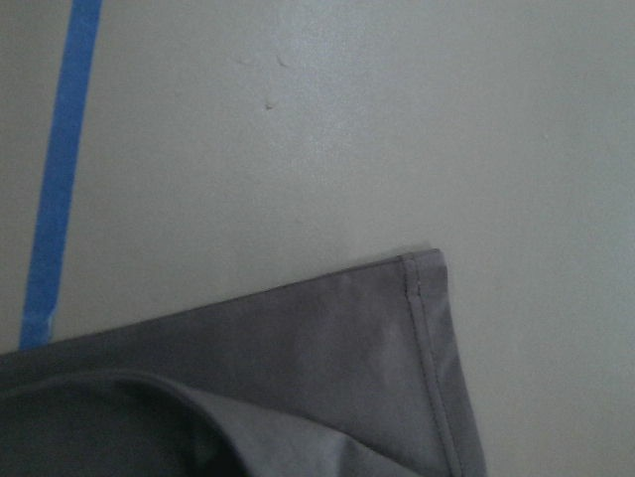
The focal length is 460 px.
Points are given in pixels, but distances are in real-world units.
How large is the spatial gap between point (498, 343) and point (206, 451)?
0.457ft

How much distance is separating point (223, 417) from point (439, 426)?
0.314ft

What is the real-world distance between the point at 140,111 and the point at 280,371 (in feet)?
0.375

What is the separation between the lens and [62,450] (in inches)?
5.97

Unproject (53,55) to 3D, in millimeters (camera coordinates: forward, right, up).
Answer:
(169, -98, 67)

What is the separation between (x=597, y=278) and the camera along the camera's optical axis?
0.814ft

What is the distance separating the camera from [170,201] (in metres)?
0.176

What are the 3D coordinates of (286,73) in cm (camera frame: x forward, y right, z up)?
(20.0, -1.4, 7.1)

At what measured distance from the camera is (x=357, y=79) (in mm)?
212

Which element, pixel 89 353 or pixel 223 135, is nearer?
pixel 89 353

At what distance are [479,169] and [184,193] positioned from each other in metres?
0.143

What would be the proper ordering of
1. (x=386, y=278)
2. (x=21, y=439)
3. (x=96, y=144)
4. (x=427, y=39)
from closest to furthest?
(x=21, y=439)
(x=96, y=144)
(x=386, y=278)
(x=427, y=39)

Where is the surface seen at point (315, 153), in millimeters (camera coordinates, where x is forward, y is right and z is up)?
(200, -2, 36)

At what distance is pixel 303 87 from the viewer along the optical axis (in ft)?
0.663

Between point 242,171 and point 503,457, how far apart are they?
6.89 inches

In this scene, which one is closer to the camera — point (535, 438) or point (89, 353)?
point (89, 353)

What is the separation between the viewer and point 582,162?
25.6cm

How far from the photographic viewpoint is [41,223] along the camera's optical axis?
160 millimetres

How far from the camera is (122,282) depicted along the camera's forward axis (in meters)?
0.166

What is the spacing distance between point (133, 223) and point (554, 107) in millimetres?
226

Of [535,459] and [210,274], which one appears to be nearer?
[210,274]

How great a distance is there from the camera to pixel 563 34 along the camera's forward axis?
26.4 centimetres

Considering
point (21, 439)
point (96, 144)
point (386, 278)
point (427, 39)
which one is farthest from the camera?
point (427, 39)
